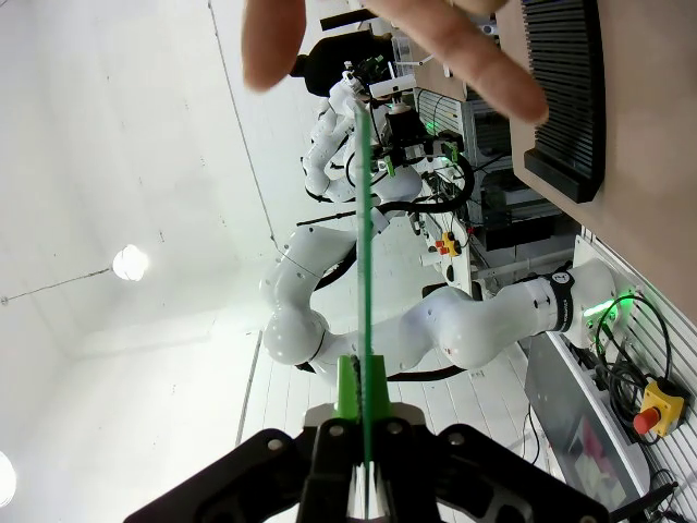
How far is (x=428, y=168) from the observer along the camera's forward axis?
1.76m

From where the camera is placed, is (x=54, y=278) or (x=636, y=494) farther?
(x=54, y=278)

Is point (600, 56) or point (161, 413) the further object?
point (161, 413)

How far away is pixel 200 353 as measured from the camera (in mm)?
4033

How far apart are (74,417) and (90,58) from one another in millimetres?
4297

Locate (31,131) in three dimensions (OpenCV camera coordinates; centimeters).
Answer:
(-424.3, -184.9, 372.1)

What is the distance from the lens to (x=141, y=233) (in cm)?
499.5

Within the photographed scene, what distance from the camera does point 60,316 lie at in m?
4.26

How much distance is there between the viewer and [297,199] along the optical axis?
5151 mm

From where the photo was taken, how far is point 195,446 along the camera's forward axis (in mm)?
2982

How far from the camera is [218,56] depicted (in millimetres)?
4038

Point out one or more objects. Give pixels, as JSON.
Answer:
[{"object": "PCB", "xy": [362, 251]}]

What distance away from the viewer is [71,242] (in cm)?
462.2

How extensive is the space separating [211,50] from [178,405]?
3.99 meters

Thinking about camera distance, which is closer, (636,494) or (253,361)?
(636,494)

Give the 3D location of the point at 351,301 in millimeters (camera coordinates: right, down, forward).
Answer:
(17, 348, 4387)

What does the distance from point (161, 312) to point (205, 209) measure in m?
1.50

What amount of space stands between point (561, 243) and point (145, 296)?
5298mm
